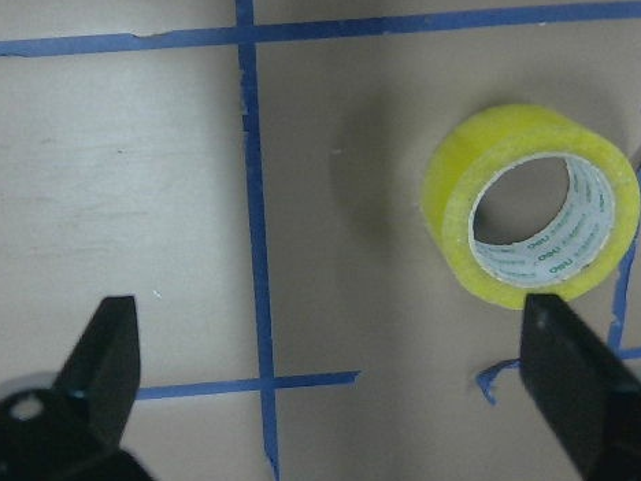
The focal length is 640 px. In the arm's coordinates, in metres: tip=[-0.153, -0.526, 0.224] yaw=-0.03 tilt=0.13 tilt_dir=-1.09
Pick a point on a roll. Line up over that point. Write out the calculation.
Roll: pixel (570, 255)
Where the gripper would land: (286, 104)
Error right in the picture ~ 0.164 m
Error up in the picture ~ -0.089 m
Picture right, in the arm's axes = (cos(yaw), sin(yaw)) = (cos(-0.03), sin(-0.03)) = (1.000, -0.030)
Picture up, in the arm's axes = (-sin(yaw), cos(yaw)) = (0.030, 1.000)
Move = error right * picture right + error up * picture up = 0.164 * (1.000, -0.030) + (-0.089) * (0.030, 1.000) = (0.161, -0.094) m
Target = tip + move = (-0.153, -0.526) + (0.161, -0.094) = (0.008, -0.620) m
Distance to move = sqrt(0.161**2 + (-0.094)**2) = 0.186 m
Lined up to begin with (within 0.02 m)? 0.186 >= 0.02, so no
